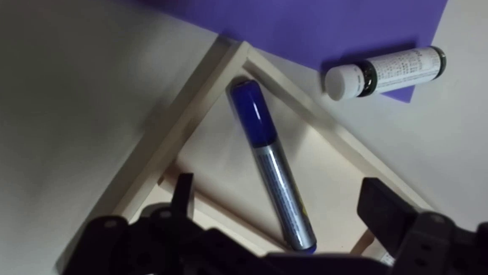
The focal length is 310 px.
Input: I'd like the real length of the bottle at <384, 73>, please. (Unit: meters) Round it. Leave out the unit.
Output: 0.08
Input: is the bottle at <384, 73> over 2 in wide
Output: Nope.
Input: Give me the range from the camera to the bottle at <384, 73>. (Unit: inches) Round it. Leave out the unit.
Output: 8
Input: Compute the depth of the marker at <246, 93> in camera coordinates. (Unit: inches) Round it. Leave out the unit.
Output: 7
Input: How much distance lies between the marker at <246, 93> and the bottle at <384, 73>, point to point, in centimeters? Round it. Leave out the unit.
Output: 9
